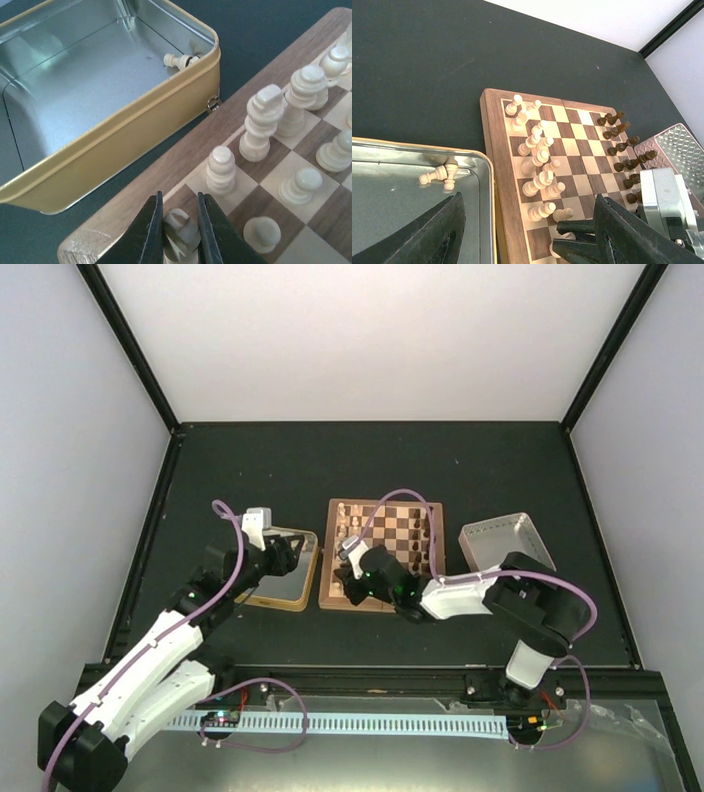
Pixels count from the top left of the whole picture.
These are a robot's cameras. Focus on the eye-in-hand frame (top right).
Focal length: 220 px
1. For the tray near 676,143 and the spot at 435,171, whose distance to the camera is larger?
The tray near 676,143.
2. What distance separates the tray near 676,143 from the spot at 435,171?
56.6 centimeters.
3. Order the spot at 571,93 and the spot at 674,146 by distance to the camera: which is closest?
The spot at 571,93.
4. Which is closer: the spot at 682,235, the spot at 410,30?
The spot at 682,235.
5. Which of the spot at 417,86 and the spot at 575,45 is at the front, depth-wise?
The spot at 417,86.
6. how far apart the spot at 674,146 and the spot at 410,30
62.9 centimeters.
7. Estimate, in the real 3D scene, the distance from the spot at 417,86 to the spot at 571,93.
29.4 centimeters.
